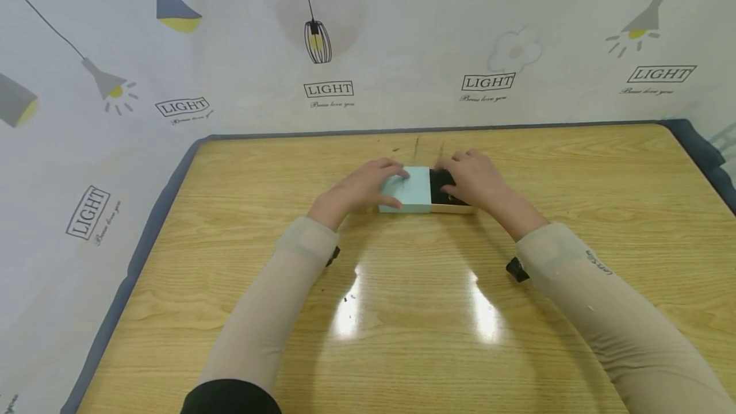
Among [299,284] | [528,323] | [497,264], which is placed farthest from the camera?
[497,264]

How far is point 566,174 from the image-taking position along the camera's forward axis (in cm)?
53.5

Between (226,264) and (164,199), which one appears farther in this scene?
(164,199)

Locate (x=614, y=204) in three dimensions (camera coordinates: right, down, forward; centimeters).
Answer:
(42.5, -0.6, 49.5)

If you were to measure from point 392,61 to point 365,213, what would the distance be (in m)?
0.299

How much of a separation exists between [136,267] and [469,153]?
60.4 cm

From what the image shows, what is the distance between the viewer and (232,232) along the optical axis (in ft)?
1.738

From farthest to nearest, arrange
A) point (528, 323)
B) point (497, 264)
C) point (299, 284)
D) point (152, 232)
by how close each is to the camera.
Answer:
point (152, 232) > point (497, 264) > point (528, 323) > point (299, 284)

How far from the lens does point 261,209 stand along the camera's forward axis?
0.552 metres

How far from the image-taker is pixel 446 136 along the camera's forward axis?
61.3 centimetres

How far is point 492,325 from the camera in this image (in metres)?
0.411

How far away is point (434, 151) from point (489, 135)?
0.122m

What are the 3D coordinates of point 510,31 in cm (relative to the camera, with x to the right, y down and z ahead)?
(22.5, -30.7, 45.4)

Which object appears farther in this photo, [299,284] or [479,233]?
[479,233]

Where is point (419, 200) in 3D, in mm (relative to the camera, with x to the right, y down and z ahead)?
(90, -14, 496)

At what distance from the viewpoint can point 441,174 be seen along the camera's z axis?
1.702 feet

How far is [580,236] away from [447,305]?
0.256 m

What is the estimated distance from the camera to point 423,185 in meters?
0.510

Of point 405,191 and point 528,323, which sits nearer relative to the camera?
point 528,323

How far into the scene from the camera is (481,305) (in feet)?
1.391

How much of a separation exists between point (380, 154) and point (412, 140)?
0.079 m

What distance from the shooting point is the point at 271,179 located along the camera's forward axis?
1.941 feet

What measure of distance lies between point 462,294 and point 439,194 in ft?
0.608
